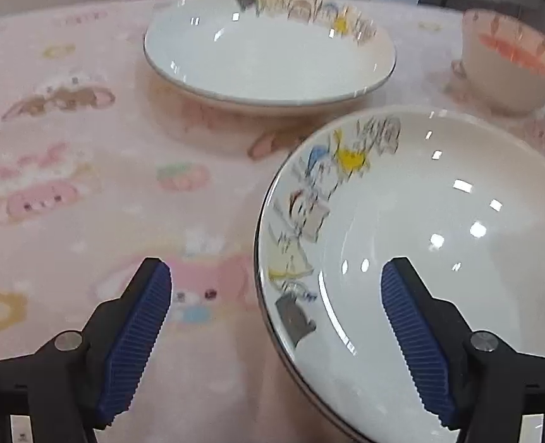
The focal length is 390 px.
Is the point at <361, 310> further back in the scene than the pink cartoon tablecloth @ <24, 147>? No
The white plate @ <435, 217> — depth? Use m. 0.211
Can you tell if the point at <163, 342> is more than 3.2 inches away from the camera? Yes
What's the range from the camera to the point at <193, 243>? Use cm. 20.3
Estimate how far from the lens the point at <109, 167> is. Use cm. 22.9
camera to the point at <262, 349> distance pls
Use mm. 172
